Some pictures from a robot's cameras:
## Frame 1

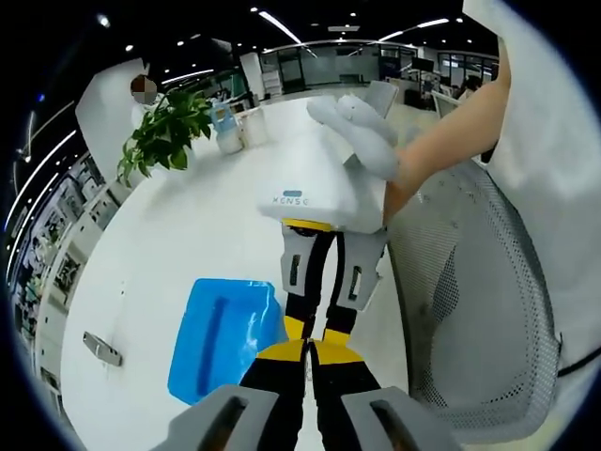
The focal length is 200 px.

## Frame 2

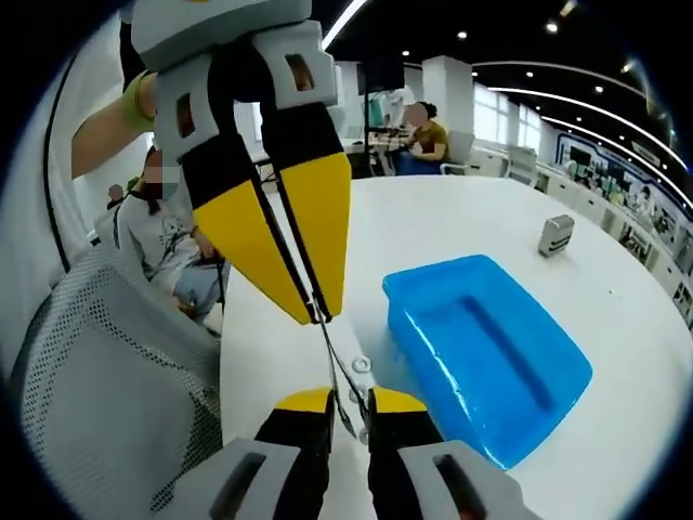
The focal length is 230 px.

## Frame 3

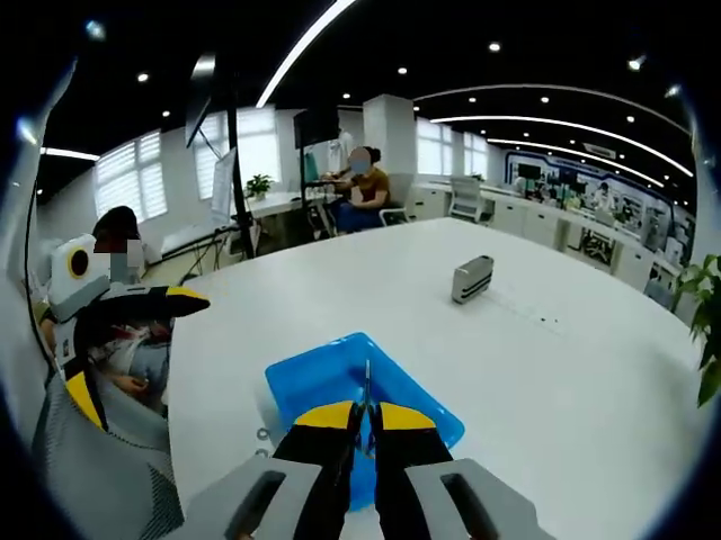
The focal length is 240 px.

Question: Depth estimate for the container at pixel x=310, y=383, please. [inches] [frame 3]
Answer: The estimated depth of the container at pixel x=310, y=383 from the camera is 10.0 in.

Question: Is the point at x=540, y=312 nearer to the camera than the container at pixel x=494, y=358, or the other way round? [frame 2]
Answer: Of the container at pixel x=494, y=358 and the point at x=540, y=312, the lower depth value goes to the point at x=540, y=312.

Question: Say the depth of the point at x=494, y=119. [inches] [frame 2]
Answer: Judging by eye, the point at x=494, y=119 is 132.3 in from the camera.

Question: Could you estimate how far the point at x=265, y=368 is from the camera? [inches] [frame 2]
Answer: The range from the camera to the point at x=265, y=368 is 7.1 in.

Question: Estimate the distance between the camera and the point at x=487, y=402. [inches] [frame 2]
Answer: Looking through the camera, the point at x=487, y=402 is about 5.4 in away.

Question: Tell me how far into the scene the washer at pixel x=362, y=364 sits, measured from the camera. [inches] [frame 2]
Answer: The distance between the lens and the washer at pixel x=362, y=364 is 7.1 in.

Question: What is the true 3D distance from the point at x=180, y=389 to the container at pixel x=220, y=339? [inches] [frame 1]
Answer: The real-world distance between the point at x=180, y=389 and the container at pixel x=220, y=339 is approximately 3.8 in.

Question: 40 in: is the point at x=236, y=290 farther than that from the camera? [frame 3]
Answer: No.

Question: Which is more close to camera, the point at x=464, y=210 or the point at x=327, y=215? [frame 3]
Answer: The point at x=464, y=210 and the point at x=327, y=215 differ in depth, and the closer of them is the point at x=327, y=215.

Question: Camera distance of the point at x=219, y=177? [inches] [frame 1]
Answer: Measured from the camera, the point at x=219, y=177 is 21.0 in away.

